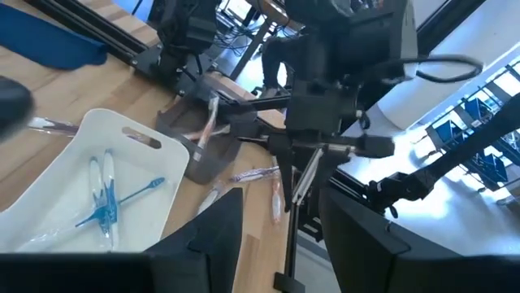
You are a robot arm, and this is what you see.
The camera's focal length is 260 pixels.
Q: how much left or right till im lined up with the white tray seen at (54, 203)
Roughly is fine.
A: 26 cm to the left.
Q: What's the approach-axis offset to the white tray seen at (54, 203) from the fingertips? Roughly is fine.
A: 18 cm.
